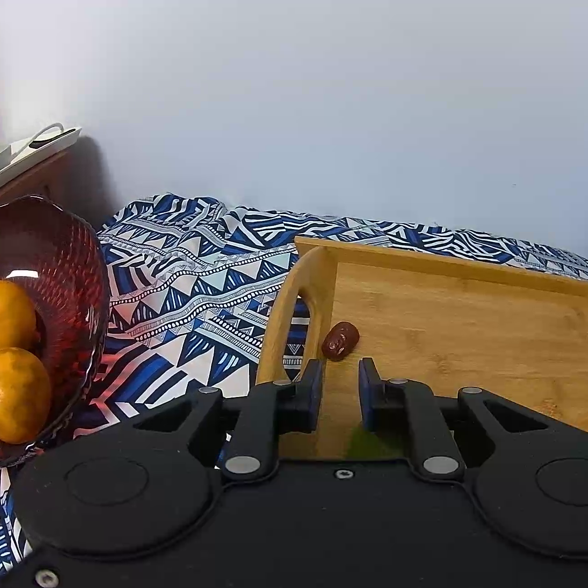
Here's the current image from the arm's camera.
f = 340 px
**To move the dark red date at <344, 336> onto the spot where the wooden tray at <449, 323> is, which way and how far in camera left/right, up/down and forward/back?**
right by 85mm; up by 2mm; forward by 47mm

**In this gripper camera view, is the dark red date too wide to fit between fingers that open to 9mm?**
yes

